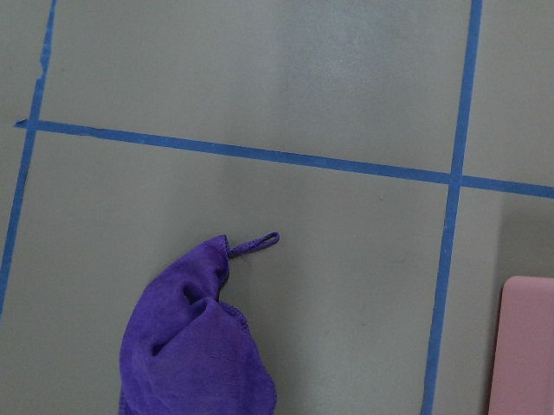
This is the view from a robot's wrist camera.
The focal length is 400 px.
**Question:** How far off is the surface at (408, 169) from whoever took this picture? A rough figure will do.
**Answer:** 36 cm

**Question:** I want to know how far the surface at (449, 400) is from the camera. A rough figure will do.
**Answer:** 34 cm

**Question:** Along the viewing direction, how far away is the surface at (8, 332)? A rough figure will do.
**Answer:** 38 cm

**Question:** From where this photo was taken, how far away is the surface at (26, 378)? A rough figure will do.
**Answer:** 37 cm

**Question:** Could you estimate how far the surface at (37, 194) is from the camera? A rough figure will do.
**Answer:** 38 cm

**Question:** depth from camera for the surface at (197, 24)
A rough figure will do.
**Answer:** 38 cm

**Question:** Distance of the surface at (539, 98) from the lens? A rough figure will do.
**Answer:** 36 cm

